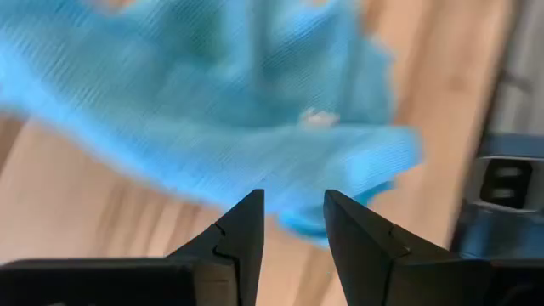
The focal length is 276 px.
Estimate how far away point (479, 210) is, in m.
0.23
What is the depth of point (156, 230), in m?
0.16
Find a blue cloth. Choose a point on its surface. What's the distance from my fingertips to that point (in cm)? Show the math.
Where the fingertips would meet: pixel (299, 203), depth ~ 11.0 cm
Blue cloth: pixel (221, 110), depth ~ 16.9 cm
Forward = object depth - fingertip depth = 16.9 - 11.0 = 5.9 cm
Right of the fingertips ~ -4.2 cm
Down from the fingertips ~ -4.7 cm
Distance = sqrt(forward**2 + right**2 + down**2) = sqrt(5.9**2 + (-4.2)**2 + (-4.7)**2) = 8.6 cm
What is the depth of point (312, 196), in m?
0.17
